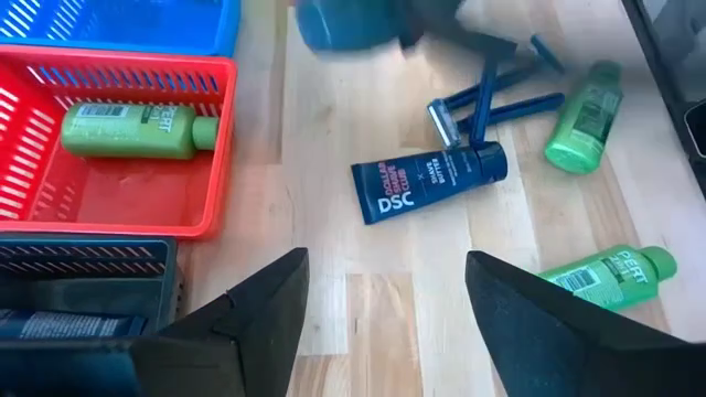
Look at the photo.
Camera-to-dark tube at pixel [66, 324] range? 19.8cm
Camera-to-spot at [13, 270] range? 21.0cm
Camera-to-spot at [675, 313] range? 23.6cm
Camera-to-spot at [57, 65] range? 22.0cm
